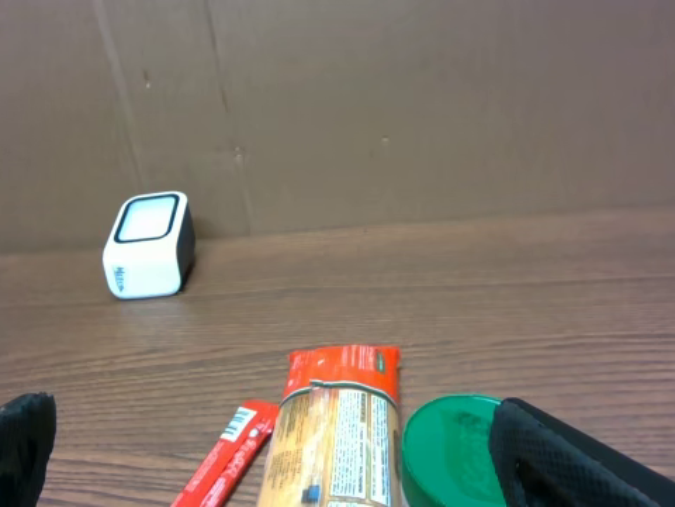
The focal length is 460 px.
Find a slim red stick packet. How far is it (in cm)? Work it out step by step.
Position in the image: (252, 424)
Opposite edges: (213, 447), (244, 469)
Apparent span = √((244 − 213)² + (469 − 447)²) = 38 px
Actual span ≈ 2.6 cm
Depth = focal length × actual span / apparent span = 460 × 2.6 / 38 = 31.5 cm
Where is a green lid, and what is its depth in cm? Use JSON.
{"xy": [449, 466], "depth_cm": 18.6}
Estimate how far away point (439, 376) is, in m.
0.348
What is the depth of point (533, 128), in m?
0.528
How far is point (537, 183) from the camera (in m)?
0.553
